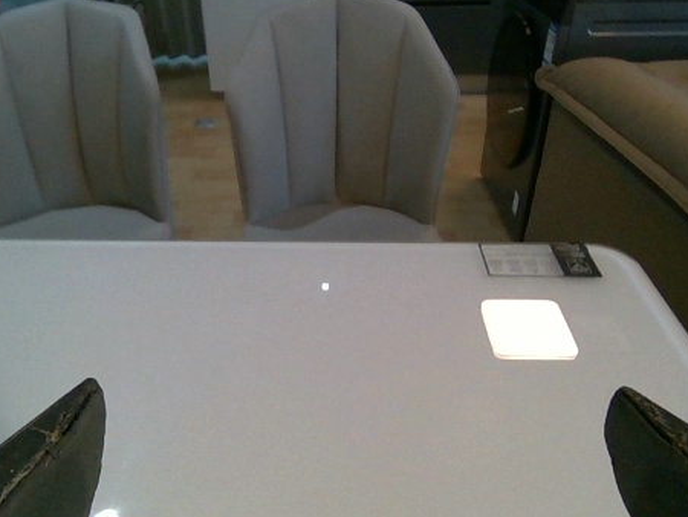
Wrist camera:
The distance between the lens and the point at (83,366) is 22.3 in.
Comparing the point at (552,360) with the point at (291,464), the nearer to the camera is the point at (291,464).
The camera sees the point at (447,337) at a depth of 24.1 in.
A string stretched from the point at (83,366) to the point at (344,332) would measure 10.1 in.
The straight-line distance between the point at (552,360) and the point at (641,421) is 20.6 in.
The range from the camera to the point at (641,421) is 3.7 in.
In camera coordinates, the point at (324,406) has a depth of 21.0 in.
